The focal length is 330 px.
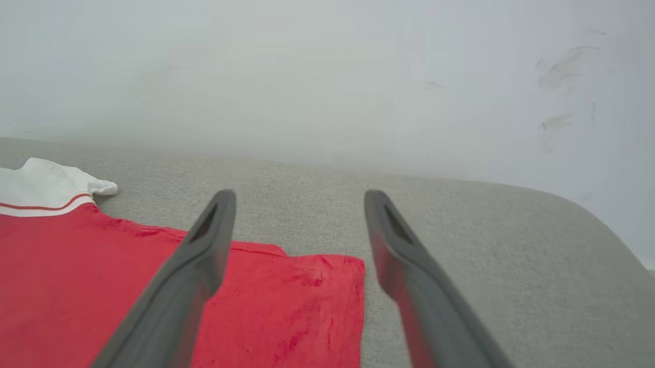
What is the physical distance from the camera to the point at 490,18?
1.592 feet

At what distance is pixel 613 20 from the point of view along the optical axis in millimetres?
470

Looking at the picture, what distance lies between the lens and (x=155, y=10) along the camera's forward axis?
0.52m

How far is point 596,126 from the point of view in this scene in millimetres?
553

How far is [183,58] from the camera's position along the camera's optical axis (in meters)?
0.56

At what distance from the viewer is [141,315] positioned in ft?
0.20

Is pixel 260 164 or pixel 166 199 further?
pixel 260 164

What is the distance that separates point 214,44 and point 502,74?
0.47 metres

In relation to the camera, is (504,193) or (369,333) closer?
(369,333)

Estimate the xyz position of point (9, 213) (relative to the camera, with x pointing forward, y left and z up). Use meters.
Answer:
(0.314, 0.348, -0.033)

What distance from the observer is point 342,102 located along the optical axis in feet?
1.89

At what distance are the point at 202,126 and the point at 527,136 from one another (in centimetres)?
59.0

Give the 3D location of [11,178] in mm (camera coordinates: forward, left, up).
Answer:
(342, 376, 6)

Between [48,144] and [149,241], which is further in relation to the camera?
[48,144]

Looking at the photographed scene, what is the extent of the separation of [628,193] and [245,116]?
2.328ft

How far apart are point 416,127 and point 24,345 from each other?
1.890 ft

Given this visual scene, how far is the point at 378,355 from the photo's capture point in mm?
232

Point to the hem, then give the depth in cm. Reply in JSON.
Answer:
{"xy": [338, 317], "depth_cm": 25.0}
